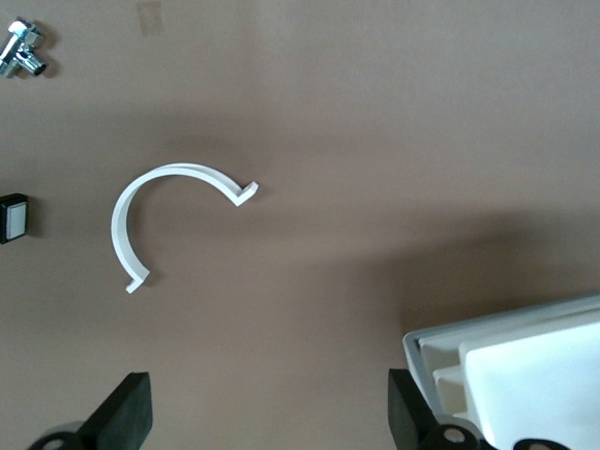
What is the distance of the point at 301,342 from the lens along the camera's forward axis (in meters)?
0.52

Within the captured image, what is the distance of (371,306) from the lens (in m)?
0.50

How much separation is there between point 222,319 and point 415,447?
0.42m

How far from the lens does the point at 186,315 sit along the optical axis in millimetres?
504

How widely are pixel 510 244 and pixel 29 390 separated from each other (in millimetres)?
659

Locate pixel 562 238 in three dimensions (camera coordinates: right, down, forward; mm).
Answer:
(309, 16, 471)

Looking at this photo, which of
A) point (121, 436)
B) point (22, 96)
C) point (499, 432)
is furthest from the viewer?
point (22, 96)

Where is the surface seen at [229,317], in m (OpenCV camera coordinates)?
(-0.090, 0.116, 0.505)

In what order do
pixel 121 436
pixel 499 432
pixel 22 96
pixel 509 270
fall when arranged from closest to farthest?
pixel 121 436
pixel 499 432
pixel 22 96
pixel 509 270

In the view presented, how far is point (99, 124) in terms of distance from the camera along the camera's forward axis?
42.0 cm

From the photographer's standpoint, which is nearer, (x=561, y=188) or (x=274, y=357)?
(x=561, y=188)

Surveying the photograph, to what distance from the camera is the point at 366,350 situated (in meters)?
0.53

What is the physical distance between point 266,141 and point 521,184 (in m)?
0.29

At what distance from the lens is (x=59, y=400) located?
55.1 cm

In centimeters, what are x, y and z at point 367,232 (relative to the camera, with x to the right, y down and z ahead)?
(7.9, 0.9, 46.6)

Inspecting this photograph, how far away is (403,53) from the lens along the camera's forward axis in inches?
15.66

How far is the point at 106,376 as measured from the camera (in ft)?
1.76

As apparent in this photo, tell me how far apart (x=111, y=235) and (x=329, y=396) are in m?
0.36

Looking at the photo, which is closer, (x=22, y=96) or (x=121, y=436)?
(x=121, y=436)

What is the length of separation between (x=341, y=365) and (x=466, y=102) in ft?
1.17

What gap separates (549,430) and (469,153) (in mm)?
283

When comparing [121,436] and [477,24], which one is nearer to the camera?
[121,436]

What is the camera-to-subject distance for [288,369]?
536 mm
